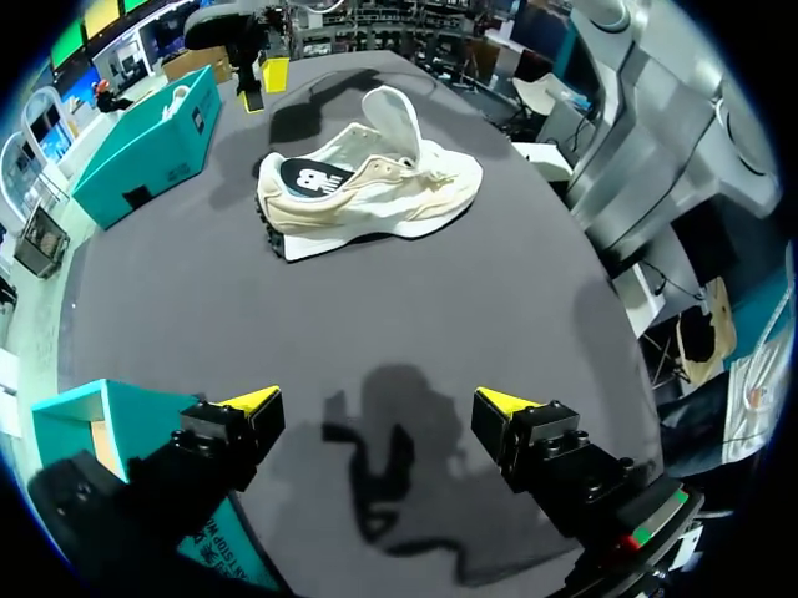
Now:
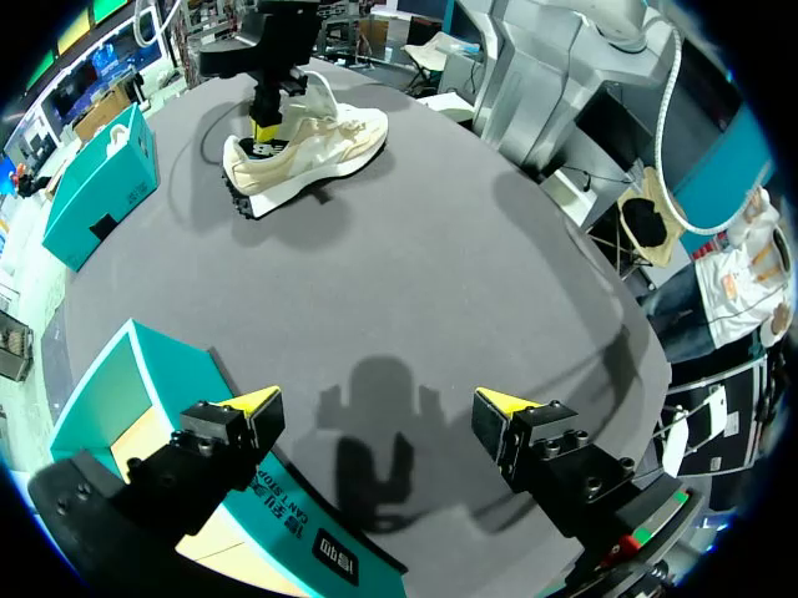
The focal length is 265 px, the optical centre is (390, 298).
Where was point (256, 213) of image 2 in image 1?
[288, 256]
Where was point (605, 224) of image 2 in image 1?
[661, 327]
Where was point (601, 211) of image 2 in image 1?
[663, 318]
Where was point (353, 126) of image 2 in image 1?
[437, 178]
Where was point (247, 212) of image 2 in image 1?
[278, 251]
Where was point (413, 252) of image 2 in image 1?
[458, 371]
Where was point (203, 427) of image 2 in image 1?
on the gripper
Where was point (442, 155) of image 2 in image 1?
[532, 238]
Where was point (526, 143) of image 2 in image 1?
[617, 232]
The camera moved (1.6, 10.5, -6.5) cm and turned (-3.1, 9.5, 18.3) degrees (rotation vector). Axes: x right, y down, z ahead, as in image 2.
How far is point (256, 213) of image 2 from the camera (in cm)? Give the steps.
In image 1: (288, 256)
Lens distortion: too large to triangulate
Depth ~ 33.1 cm
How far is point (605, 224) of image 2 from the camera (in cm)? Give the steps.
In image 1: (661, 327)
Lens distortion: too large to triangulate
Depth ~ 148.3 cm
